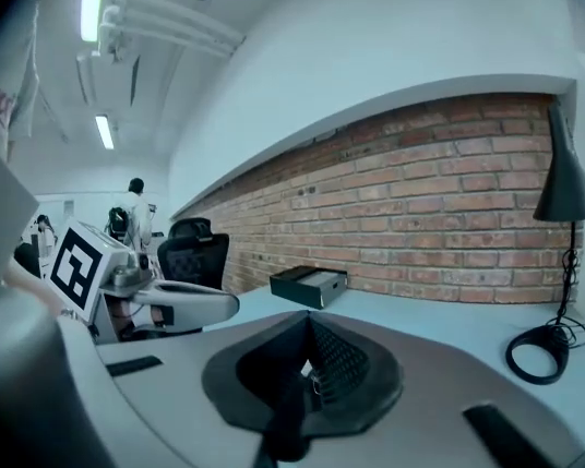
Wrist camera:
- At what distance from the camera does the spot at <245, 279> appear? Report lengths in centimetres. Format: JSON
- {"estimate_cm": 128.9}
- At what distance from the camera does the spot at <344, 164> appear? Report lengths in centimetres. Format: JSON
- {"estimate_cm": 62.8}
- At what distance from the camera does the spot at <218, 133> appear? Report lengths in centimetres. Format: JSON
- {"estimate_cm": 121.5}
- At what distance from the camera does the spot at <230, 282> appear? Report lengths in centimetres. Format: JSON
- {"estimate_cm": 149.8}
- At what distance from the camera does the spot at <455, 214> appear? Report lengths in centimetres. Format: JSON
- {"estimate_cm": 36.5}
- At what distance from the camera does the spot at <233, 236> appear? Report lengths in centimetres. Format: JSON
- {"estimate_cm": 137.4}
